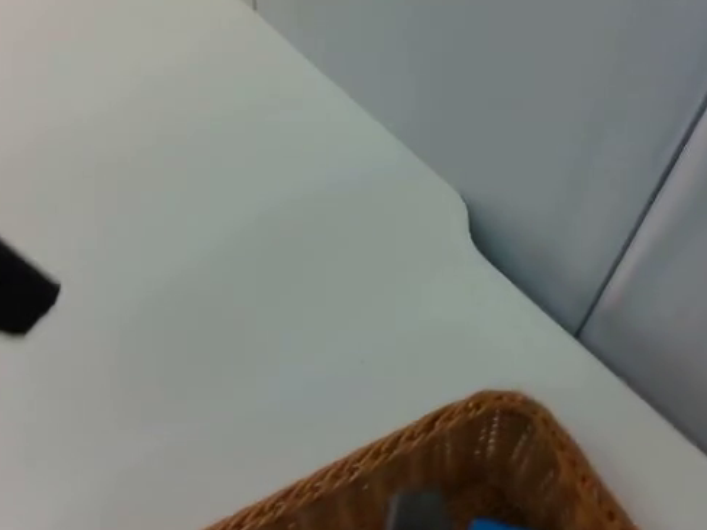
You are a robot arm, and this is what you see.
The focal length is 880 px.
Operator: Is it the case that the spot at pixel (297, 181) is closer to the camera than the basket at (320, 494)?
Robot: Nope
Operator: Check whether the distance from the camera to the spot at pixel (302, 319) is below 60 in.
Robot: Yep
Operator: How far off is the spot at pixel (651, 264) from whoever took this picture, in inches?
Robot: Roughly 22.5 in.
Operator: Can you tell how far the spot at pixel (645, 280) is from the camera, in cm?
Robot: 58.4 cm from the camera.
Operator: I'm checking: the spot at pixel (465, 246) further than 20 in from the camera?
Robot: Yep
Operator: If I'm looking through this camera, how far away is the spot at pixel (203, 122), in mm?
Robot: It's 729 mm away.
